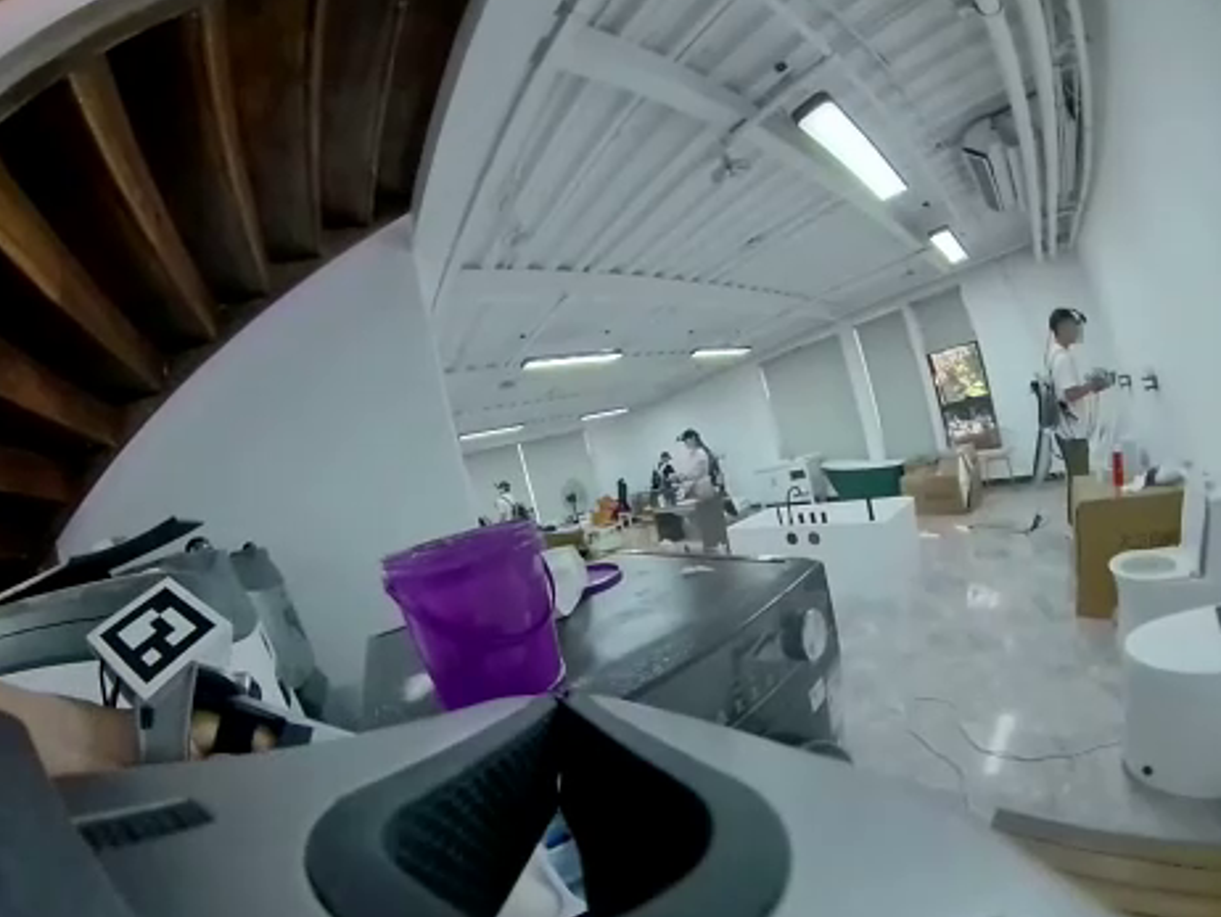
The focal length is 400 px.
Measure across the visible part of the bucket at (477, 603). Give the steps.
Actual size ≈ 13.6 cm
Edges: (411, 633), (553, 601)
Size in pixels = √((553 − 411)² + (633 − 601)²) = 146 px
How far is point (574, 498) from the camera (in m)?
5.013
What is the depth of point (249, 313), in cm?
124.7
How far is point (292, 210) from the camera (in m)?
1.062
